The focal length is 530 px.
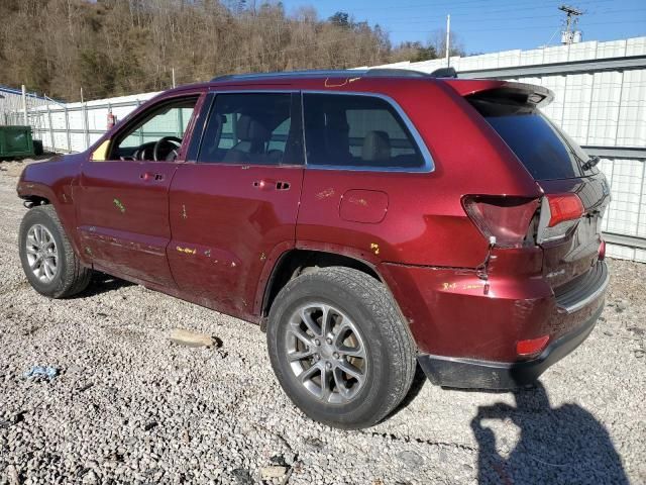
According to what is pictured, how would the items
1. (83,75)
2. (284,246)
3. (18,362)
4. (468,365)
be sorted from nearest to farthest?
(468,365) < (284,246) < (18,362) < (83,75)

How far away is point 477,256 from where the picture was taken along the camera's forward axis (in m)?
2.35

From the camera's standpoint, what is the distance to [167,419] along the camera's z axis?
291 centimetres

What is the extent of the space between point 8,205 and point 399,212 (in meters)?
10.2

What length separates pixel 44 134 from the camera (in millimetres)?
26641

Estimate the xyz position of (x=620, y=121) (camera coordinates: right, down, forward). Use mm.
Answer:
(3547, -1439, 6367)

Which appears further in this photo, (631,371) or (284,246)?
(631,371)

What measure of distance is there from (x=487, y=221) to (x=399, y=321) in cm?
64

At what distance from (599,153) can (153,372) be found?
19.1 ft

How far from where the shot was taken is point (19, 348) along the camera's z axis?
3.76 m

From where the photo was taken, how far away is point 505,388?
2492mm

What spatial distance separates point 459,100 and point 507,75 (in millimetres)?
5232

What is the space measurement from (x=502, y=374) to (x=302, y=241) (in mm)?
1182

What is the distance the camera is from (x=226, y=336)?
4055 millimetres

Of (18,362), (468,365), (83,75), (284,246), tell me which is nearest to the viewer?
(468,365)

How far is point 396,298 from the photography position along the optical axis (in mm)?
2590

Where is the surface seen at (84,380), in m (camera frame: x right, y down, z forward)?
(-1.49, 0.86, 3.32)

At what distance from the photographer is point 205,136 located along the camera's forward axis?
3.57 metres

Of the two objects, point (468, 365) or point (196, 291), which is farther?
point (196, 291)

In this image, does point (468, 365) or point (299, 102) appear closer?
point (468, 365)

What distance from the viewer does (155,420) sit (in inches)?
114

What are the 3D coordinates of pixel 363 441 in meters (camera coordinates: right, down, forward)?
(0.21, 1.03, 2.76)

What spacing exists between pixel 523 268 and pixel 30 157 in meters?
23.1
